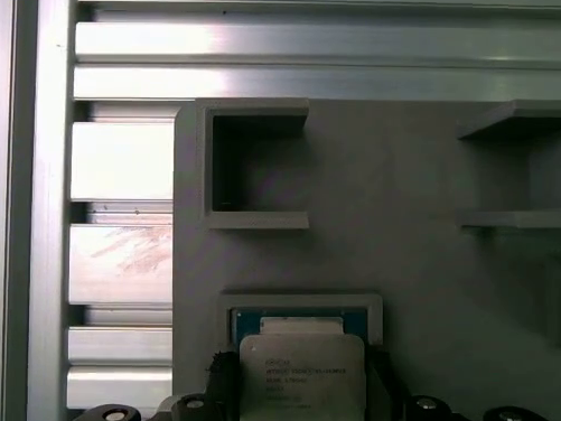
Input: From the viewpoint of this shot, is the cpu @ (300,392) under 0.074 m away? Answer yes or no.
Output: no
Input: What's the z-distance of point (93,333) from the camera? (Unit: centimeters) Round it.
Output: Somewhere near 17 cm.
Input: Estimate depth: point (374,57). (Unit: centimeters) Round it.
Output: It's about 18 cm away.
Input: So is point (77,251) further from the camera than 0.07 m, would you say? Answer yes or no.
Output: yes
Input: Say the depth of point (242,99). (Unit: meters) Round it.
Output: Its depth is about 0.13 m.
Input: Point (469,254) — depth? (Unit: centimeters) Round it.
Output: Depth: 17 cm.
